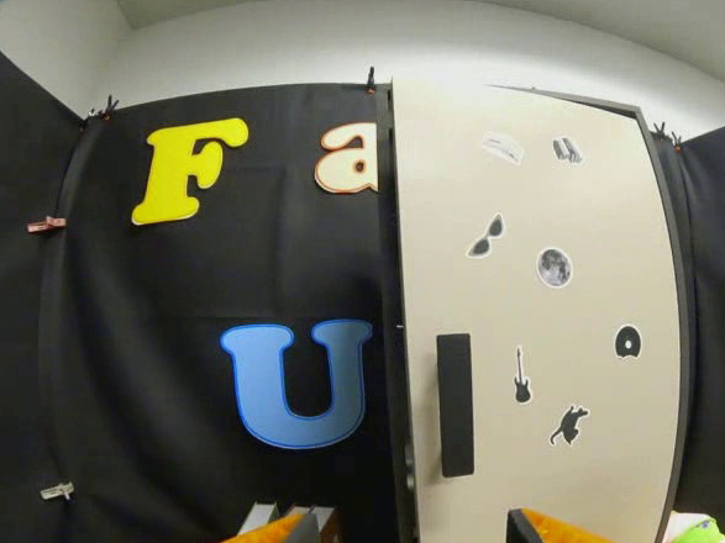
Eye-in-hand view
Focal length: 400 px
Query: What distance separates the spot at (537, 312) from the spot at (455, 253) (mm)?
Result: 105
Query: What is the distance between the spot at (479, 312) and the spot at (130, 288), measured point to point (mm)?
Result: 789
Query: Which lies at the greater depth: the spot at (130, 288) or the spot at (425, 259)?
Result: spot at (130, 288)
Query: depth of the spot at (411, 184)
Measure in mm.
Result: 377
